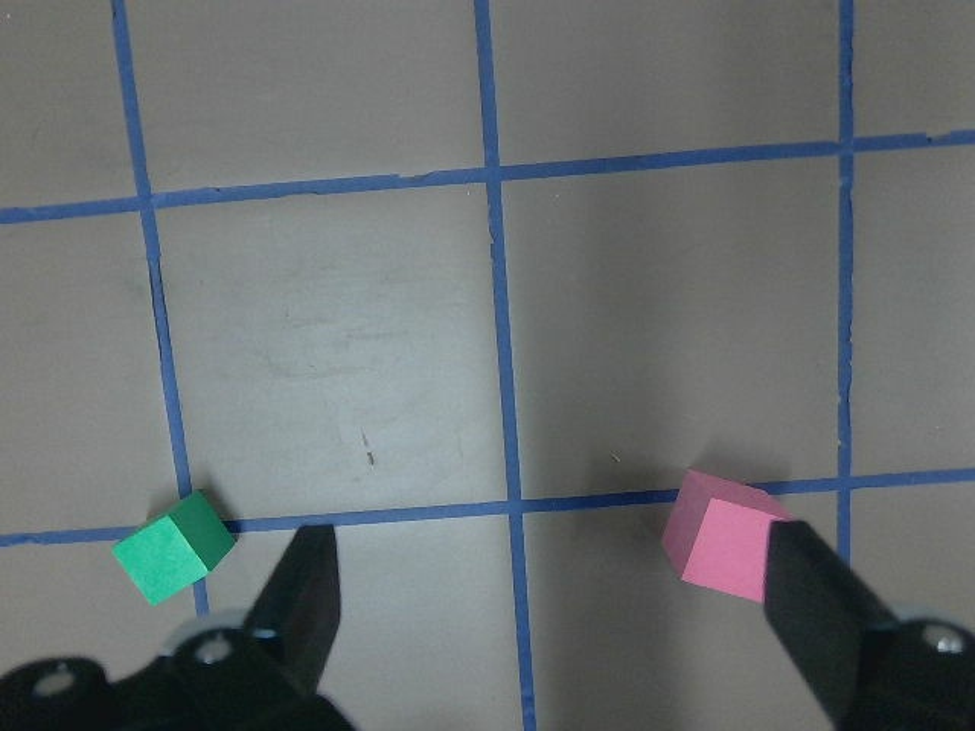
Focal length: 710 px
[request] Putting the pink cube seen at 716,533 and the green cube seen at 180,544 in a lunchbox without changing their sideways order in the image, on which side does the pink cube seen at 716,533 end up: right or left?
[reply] Right
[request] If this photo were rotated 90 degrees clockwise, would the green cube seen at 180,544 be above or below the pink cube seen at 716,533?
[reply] Above
